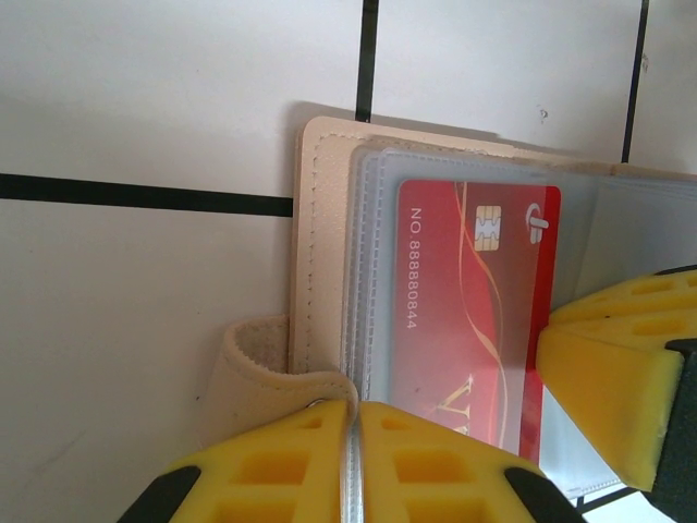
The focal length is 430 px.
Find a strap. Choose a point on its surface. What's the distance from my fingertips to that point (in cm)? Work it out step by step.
Where the fingertips would meet: at (352, 421), depth ≈ 9.4 cm
Strap: at (256, 372), depth ≈ 7.9 cm
Forward = object depth − fingertip depth = 7.9 − 9.4 = -1.5 cm
Right of the fingertips ≈ -1.8 cm
Down from the fingertips ≈ -1.4 cm
Distance = √(forward² + right² + down²) = √((-1.5)² + (-1.8)² + (-1.4)²) = 2.7 cm
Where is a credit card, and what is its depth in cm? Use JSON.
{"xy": [468, 316], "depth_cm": 10.6}
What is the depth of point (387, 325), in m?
0.096
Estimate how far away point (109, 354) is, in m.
0.077
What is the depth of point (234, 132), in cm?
8.2
